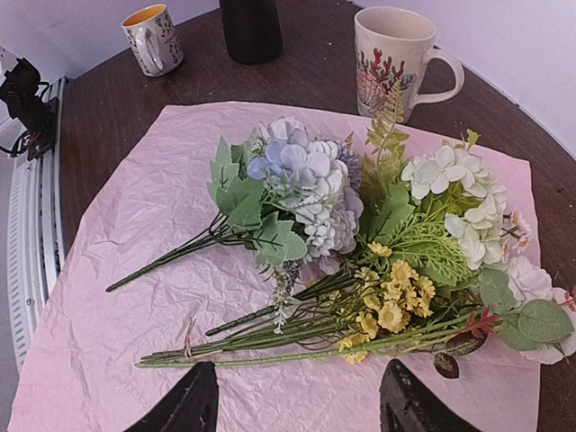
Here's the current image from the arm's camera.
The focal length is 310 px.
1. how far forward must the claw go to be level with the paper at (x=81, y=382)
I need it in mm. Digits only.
83
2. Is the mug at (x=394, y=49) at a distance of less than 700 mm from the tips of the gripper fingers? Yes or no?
yes
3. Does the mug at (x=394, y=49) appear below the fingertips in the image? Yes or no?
no
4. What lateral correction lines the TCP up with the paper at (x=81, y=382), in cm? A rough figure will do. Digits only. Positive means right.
-23
